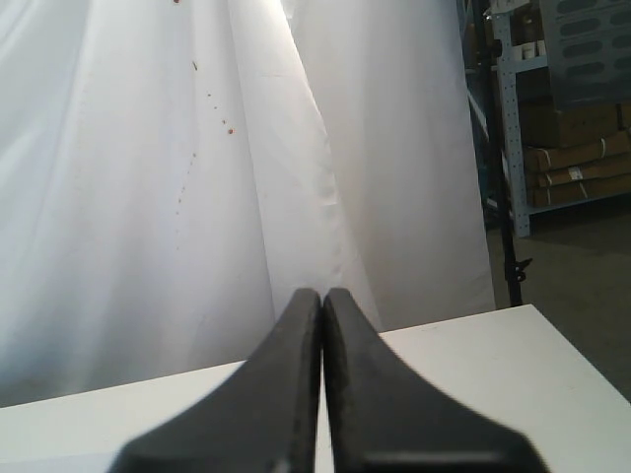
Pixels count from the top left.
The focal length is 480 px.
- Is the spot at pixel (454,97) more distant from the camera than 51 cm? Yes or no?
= yes
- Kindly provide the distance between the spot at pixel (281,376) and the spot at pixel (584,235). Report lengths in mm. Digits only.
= 3264
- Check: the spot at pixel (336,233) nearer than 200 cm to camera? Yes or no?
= yes
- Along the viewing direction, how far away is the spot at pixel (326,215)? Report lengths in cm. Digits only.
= 84.0
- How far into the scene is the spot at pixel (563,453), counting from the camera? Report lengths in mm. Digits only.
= 445
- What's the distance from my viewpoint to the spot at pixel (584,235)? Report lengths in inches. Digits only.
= 114.8
